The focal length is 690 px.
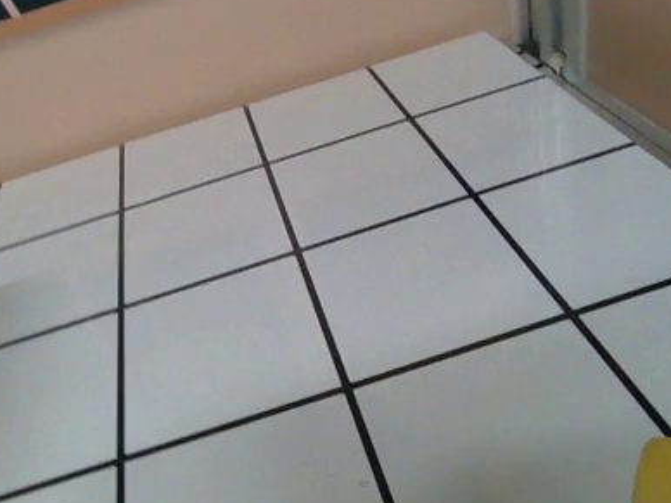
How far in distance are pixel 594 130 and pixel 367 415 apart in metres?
0.229

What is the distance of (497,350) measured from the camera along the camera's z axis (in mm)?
291

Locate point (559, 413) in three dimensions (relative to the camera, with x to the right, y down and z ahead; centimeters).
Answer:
(8.3, 6.0, 26.3)

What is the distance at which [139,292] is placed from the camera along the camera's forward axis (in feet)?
1.206

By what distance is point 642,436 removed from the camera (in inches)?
9.81

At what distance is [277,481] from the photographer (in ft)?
0.857

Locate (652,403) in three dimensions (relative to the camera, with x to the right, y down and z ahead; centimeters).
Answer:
(11.5, 5.5, 25.9)

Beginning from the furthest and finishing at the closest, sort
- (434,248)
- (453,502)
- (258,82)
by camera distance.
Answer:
(258,82), (434,248), (453,502)

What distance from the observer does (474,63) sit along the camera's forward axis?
49.9 cm

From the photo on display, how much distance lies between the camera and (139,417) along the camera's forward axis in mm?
299

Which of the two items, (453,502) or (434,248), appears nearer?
(453,502)

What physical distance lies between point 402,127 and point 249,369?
0.691 feet

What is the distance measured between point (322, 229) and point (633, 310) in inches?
6.33

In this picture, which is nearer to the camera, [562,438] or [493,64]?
[562,438]

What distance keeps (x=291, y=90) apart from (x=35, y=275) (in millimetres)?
240

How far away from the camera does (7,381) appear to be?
333 millimetres

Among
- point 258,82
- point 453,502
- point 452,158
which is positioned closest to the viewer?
point 453,502

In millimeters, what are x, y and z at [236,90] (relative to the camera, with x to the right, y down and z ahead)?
(-78, -126, 526)

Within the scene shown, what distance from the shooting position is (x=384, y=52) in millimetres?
540

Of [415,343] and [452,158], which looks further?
[452,158]

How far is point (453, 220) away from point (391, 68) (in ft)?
0.662

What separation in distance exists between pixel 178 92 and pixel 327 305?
0.860 feet

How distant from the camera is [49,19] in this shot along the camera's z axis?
46.1 centimetres
